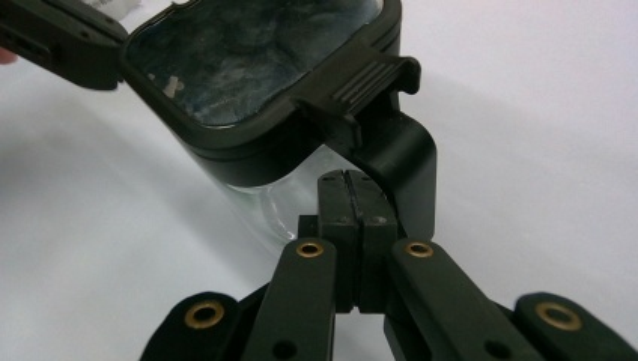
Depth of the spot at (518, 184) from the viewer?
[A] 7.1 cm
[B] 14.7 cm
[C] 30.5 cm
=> B
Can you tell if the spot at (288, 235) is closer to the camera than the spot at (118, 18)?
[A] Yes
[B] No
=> A
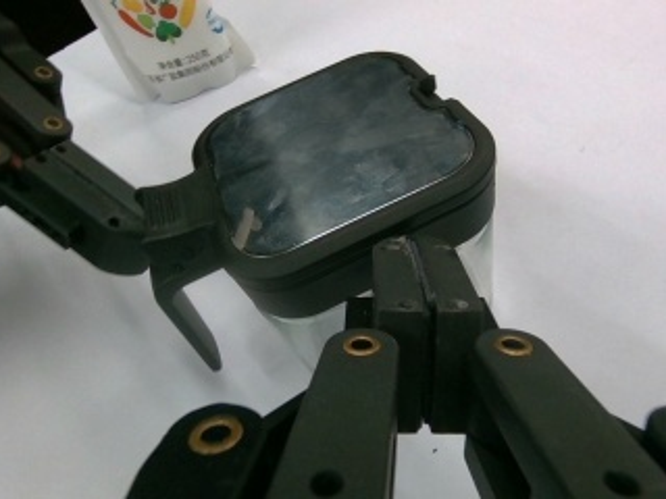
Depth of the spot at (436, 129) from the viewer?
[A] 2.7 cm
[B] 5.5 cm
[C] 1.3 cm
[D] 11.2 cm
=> D
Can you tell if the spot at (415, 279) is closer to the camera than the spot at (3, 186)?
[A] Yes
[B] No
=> A
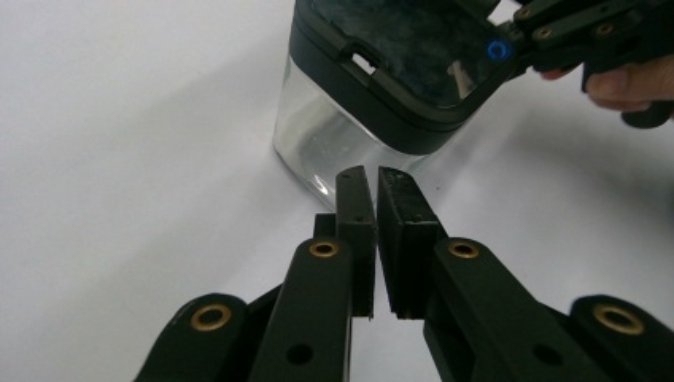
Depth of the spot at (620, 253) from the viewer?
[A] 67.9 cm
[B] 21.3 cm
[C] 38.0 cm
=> B
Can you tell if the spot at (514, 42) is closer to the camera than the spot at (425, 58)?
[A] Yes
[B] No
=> B
